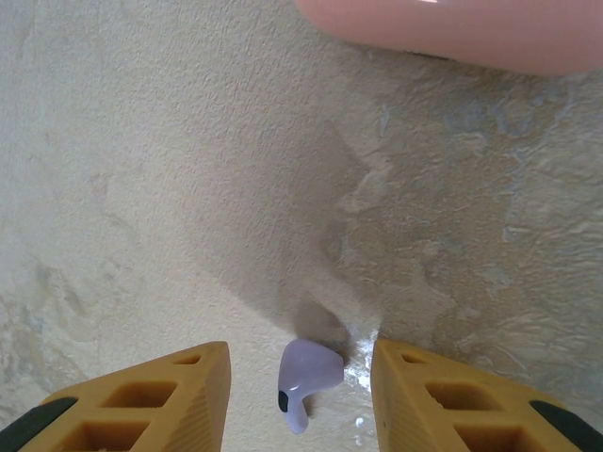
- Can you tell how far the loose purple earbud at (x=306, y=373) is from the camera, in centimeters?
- Approx. 9.0 centimeters
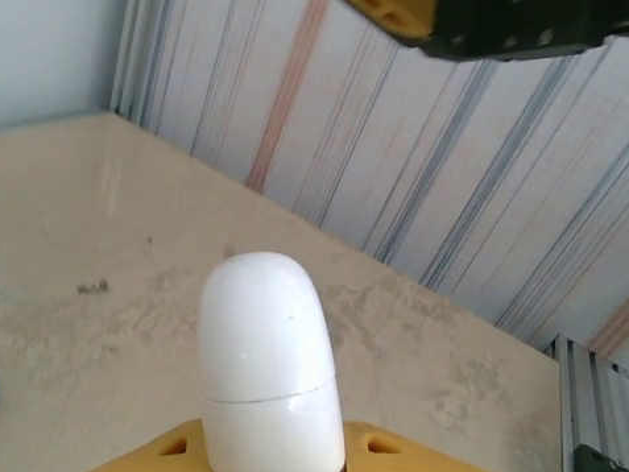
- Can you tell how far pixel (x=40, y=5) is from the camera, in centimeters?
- Approx. 67.3 centimeters
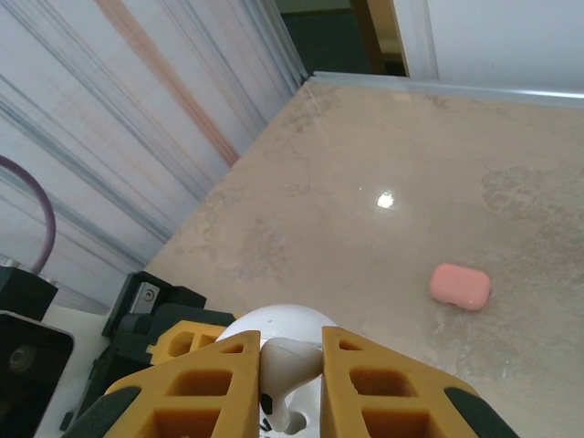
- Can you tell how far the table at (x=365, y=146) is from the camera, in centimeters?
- Approx. 60.8 centimeters
